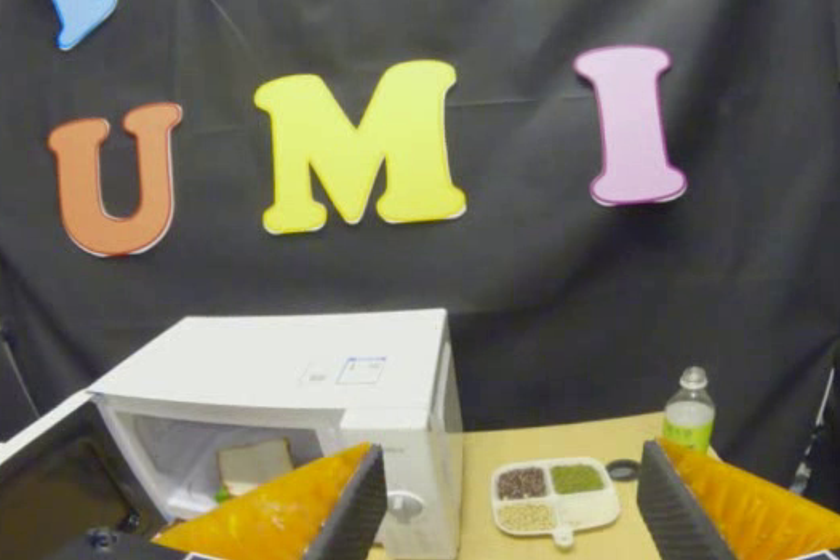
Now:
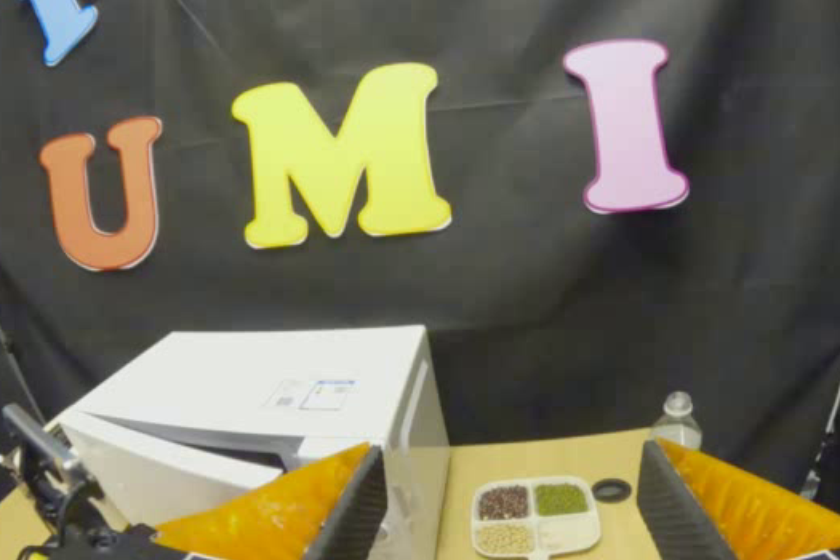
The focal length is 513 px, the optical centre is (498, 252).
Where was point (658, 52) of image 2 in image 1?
[662, 57]
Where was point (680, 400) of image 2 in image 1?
[695, 374]
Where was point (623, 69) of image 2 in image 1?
[629, 73]
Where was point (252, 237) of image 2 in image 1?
[269, 223]
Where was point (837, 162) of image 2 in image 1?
[827, 163]
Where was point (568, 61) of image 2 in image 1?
[579, 64]
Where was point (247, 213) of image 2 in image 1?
[265, 199]
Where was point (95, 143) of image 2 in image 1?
[109, 127]
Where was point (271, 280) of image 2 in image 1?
[286, 266]
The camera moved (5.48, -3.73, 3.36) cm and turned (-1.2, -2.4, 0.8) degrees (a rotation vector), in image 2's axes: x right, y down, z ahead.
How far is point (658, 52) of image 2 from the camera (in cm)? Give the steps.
In image 1: (662, 57)
Lens distortion: too large to triangulate
Depth ≈ 71.5 cm
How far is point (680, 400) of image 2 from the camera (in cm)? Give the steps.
In image 1: (695, 374)
Lens distortion: too large to triangulate
Depth ≈ 50.2 cm
